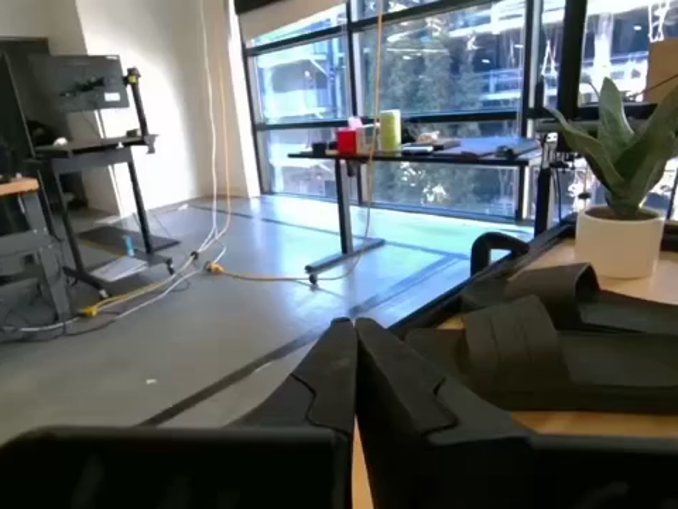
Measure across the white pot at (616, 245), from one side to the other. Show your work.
True span ≈ 7.3 cm
Opposite edges: (616, 278), (620, 221)
Span in pixels = √((620 − 616)² + (278 − 221)²) = 57 px
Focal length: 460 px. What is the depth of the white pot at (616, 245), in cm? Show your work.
Distance from the camera = focal length × true span ÷ span in pixels = 460 × 7.3 ÷ 57 = 58.9 cm
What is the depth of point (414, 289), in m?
2.772
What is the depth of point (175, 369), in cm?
216.6
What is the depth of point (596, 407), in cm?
35.0
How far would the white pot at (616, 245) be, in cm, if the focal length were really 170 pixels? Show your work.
Distance from the camera = focal length × true span ÷ span in pixels = 170 × 7.3 ÷ 57 = 21.8 cm
